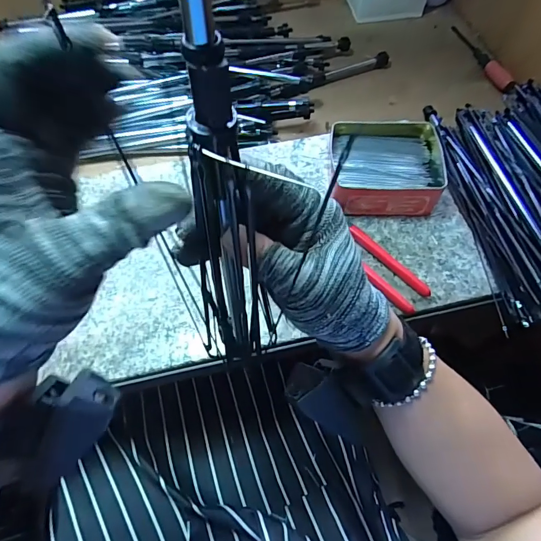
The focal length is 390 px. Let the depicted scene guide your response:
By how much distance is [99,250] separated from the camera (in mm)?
149

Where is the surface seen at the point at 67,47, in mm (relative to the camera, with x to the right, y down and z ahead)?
(-80, -88, 156)

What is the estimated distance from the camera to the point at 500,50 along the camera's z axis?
0.611 m

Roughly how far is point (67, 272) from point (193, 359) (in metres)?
0.248

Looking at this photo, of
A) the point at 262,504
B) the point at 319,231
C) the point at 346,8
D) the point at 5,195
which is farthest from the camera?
the point at 346,8

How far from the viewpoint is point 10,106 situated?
164mm

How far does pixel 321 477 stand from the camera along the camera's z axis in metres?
0.459

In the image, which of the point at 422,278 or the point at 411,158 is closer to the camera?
the point at 422,278

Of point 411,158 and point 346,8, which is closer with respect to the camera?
point 411,158

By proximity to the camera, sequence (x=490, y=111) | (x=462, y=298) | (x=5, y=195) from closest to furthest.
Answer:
(x=5, y=195), (x=462, y=298), (x=490, y=111)

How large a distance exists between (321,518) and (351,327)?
1.032 feet

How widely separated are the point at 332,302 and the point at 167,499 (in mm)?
377

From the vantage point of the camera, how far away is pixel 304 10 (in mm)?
680

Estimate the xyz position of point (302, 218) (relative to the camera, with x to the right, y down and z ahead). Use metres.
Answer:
(0.018, -0.028, 0.215)

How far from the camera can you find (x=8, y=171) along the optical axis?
144mm

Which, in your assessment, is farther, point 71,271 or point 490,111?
point 490,111

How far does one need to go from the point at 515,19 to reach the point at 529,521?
0.645 m

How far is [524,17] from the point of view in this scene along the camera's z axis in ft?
1.842

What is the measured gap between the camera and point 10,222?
0.472ft

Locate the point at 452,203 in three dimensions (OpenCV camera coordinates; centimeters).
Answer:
(21.6, -7.9, 46.9)

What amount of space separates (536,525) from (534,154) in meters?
0.410

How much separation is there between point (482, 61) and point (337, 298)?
60.9 cm

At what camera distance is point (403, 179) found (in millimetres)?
443
